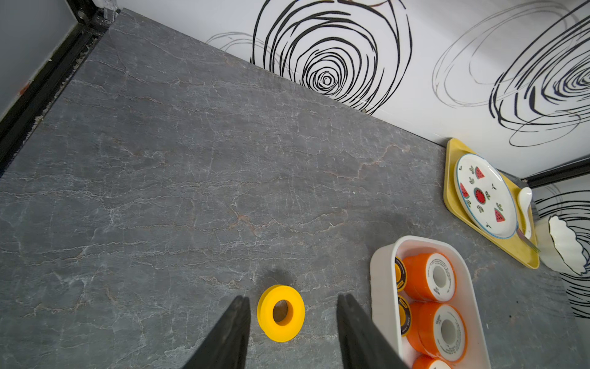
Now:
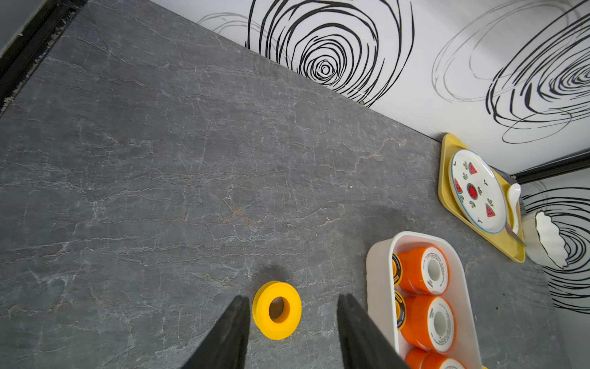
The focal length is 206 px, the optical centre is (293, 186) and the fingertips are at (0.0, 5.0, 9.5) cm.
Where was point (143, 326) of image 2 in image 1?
[154, 326]
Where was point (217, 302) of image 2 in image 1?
[223, 304]
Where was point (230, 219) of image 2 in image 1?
[235, 225]
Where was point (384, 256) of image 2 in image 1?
[387, 261]
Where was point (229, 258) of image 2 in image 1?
[235, 262]
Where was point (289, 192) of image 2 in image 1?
[292, 198]
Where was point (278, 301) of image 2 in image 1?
[281, 304]
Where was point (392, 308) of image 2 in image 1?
[396, 313]
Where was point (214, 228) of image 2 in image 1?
[220, 233]
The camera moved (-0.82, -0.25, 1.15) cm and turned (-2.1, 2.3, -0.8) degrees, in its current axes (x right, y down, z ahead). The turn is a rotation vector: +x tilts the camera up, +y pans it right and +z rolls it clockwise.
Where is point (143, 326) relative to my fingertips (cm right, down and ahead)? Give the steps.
Match in image 1: (154, 326)
Lens distortion: small
With the camera's turn undone = (154, 326) rotated by (2.1, -2.3, 0.8) degrees = (143, 317)
Disparity in y = 317 - 326 = -9 px, too small to triangulate
Depth ≈ 21.6 cm
Right of the camera ≈ -15.7 cm
Down from the camera ≈ 13.7 cm
Offset = (right, down, depth) - fingertips = (-15.7, 13.7, 21.6) - (0.0, 5.0, 9.5) = (-15.7, 8.7, 12.1) cm
Would closing now pinch that exact spot? no
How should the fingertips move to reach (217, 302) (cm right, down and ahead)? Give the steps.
Match in image 1: (223, 304)
Lens distortion: small
With the camera's turn undone = (223, 304) rotated by (2.1, -2.3, 0.8) degrees = (214, 295)
Disparity in y = 295 - 302 = -7 px, too small to triangulate
Depth ≈ 24.8 cm
Right of the camera ≈ -9.1 cm
Down from the camera ≈ 13.0 cm
Offset = (right, down, depth) - fingertips = (-9.1, 13.0, 24.8) - (0.0, 5.0, 9.5) = (-9.1, 8.0, 15.3) cm
Would closing now pinch that exact spot? no
